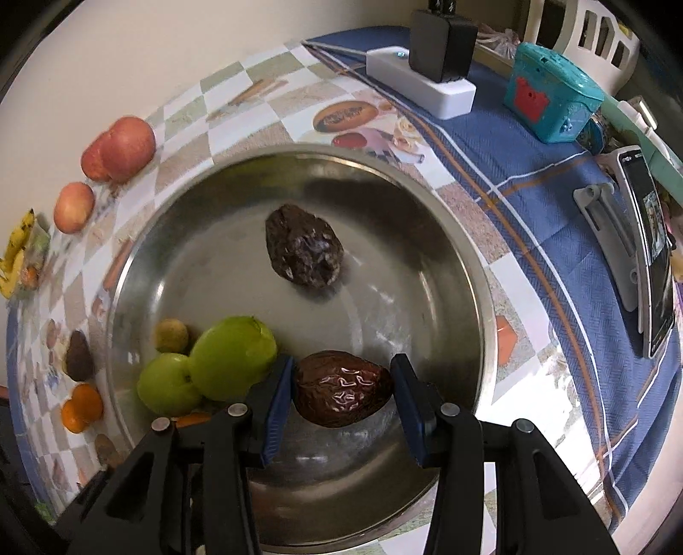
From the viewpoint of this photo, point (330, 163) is 13.8 cm away.
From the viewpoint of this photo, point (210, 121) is 21.7 cm away.
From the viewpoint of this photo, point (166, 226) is 14.9 cm away.
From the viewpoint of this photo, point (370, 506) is 9.3 cm away.
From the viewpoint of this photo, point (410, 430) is 7.9 cm away.
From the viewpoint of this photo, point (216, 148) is 18.4 cm away.
